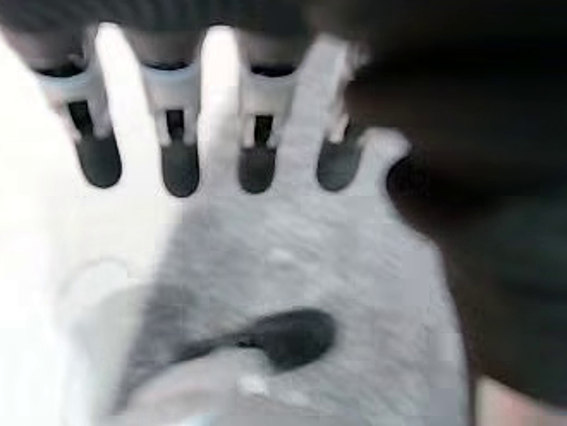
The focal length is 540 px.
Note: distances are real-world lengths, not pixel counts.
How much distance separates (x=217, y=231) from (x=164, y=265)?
7.6 cm

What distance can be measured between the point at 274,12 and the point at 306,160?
588 mm

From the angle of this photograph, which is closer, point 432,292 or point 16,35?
point 16,35

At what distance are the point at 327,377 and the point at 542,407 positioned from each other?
0.563 metres

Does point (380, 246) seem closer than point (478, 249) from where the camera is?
No

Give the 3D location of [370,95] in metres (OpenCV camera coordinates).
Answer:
(0.010, -0.013, 0.069)

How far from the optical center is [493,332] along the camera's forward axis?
77mm

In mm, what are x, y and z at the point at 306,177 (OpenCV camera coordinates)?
(26, -40, 666)

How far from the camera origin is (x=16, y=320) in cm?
60.6

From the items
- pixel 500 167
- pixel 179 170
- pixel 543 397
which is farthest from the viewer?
pixel 179 170

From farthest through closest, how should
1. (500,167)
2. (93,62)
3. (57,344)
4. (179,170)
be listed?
(57,344) → (179,170) → (93,62) → (500,167)

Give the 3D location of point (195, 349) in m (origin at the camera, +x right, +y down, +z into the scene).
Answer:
(-0.104, 0.161, 0.615)

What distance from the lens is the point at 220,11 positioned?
0.087m

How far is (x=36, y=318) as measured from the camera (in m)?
0.608

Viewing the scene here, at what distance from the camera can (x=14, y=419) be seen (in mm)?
584

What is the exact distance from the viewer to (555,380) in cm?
7.9

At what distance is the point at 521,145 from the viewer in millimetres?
55

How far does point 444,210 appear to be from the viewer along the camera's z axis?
0.066m

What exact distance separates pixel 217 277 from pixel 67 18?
0.557 m

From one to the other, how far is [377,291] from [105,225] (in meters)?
0.334

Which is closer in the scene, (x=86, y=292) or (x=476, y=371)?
(x=476, y=371)

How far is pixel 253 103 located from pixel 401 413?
57.2cm

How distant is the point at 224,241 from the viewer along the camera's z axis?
25.33 inches
